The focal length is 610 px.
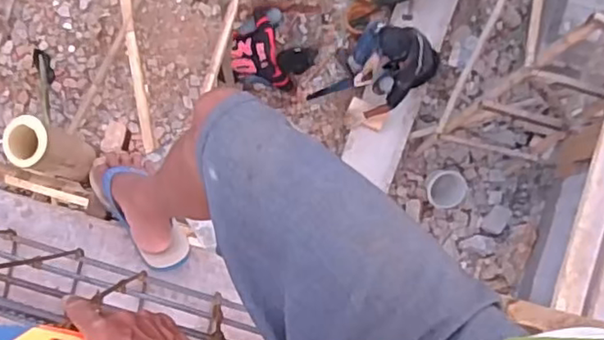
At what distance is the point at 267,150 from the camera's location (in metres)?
0.55

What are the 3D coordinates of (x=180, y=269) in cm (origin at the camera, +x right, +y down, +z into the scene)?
(-20.6, 17.0, 101.2)

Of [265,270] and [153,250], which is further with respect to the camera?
[153,250]

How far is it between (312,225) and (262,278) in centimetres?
7.7

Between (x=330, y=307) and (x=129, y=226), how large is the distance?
1.930 feet

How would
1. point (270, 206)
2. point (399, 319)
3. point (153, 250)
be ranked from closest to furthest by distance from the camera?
point (399, 319) < point (270, 206) < point (153, 250)

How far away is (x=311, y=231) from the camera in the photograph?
0.51 m

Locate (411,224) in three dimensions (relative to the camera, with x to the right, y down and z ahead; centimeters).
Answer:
(8.7, 4.6, 51.4)

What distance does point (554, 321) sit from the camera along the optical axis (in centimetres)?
183.2

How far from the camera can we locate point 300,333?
0.51 metres

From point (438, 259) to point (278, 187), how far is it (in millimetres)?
143

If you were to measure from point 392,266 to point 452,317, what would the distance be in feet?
0.19

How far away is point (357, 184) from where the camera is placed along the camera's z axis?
52.8 cm

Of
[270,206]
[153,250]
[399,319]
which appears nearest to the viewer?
[399,319]

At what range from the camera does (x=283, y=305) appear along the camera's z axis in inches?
20.74

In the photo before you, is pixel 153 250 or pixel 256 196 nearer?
pixel 256 196

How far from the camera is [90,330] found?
0.47 metres

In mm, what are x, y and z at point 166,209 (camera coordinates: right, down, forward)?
(-217, 63, 963)

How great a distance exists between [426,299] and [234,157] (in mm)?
206

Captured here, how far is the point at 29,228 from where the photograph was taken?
1.00 meters

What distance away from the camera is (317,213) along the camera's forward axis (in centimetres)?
51.3

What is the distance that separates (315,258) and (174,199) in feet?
1.66

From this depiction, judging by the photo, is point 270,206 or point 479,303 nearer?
point 479,303
